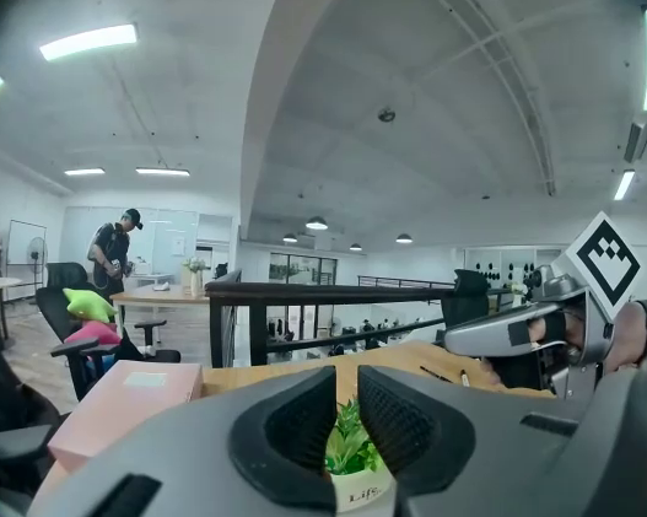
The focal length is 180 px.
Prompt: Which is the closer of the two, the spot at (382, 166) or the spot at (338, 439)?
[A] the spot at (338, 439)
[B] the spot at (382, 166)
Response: A

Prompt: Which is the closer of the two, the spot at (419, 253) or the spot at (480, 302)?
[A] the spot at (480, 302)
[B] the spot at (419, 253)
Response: A

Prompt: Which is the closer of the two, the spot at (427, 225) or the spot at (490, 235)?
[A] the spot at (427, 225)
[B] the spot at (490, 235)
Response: B

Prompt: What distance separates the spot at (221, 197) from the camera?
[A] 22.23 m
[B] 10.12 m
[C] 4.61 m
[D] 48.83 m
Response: C

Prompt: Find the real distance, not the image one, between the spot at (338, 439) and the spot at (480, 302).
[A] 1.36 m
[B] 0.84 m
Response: A

